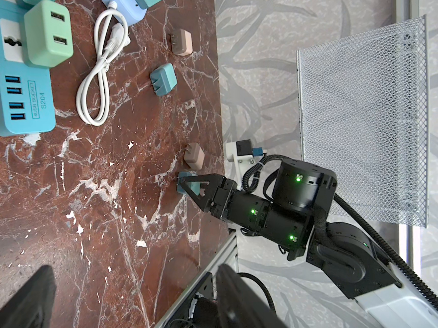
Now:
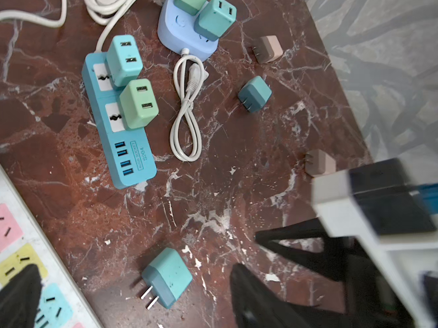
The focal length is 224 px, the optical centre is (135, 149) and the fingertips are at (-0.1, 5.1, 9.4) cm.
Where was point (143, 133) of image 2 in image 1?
[47, 76]
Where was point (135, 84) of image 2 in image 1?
[49, 6]
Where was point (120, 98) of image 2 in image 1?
[24, 19]
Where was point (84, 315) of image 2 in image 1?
out of view
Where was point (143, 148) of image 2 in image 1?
[44, 93]
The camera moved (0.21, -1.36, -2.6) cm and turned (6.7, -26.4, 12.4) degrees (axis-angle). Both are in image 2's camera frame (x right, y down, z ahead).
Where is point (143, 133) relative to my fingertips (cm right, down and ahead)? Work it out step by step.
In image 1: (47, 76)
Lens distortion: small, but non-square pixels can throw off triangulation
Estimated depth ≈ 27.7 cm
Right of the camera = (x − centre x) × depth ÷ focal length = (143 − 135) × 27.7 ÷ 224 = 1.0 cm
Down from the camera = (y − centre y) × depth ÷ focal length = (133 − 149) × 27.7 ÷ 224 = -2.0 cm
From the fingertips = (right, down, depth) − fingertips = (1.0, -2.0, 27.7) − (-0.1, 5.1, 9.4) = (1.1, -7.1, 18.3) cm
Between the fingers? no
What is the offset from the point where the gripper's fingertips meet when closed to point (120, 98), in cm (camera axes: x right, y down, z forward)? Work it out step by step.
In image 1: (24, 19)
Lens distortion: small, but non-square pixels can throw off triangulation
Estimated depth ≈ 25.9 cm
Right of the camera ≈ -1.8 cm
Down from the camera ≈ -5.5 cm
From the fingertips = (right, down, depth) − fingertips = (-1.8, -5.5, 25.9) − (-0.1, 5.1, 9.4) = (-1.7, -10.6, 16.5) cm
Between the fingers? no
